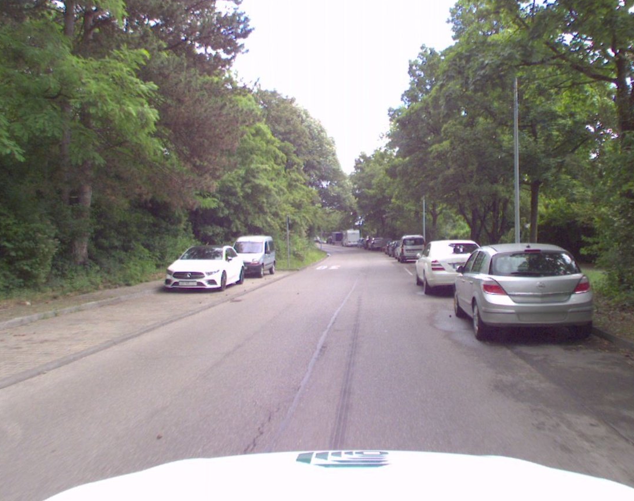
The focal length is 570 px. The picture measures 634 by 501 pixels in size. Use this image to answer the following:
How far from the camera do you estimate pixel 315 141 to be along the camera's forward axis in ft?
213

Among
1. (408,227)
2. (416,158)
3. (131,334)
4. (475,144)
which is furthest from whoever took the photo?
(408,227)

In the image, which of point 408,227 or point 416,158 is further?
point 408,227

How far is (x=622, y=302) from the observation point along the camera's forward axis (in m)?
9.92

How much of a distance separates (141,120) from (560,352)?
10.9 meters

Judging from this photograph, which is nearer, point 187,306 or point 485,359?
point 485,359

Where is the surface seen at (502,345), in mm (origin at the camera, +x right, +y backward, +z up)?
(2657, -8037, -1322)

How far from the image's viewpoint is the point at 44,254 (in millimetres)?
15174

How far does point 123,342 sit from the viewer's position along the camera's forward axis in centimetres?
898

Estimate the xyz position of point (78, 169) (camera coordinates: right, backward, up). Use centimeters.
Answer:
(-664, -1596, 226)

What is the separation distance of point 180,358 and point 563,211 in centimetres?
2874

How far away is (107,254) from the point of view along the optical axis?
20.7 meters

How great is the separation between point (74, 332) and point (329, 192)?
55.0 metres

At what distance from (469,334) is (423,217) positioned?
48.9 m

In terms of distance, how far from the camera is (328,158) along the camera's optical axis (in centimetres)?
6524

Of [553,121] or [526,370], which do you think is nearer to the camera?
[526,370]

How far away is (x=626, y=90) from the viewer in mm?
11933

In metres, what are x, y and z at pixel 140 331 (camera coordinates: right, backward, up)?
(-3.05, -9.99, -1.37)

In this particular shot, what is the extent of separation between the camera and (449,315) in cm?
1122

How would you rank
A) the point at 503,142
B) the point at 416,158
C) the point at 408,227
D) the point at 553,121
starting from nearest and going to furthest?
the point at 553,121
the point at 503,142
the point at 416,158
the point at 408,227

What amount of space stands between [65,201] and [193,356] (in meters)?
13.6

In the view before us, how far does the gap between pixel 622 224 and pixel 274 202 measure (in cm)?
2542

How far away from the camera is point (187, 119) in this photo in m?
17.0
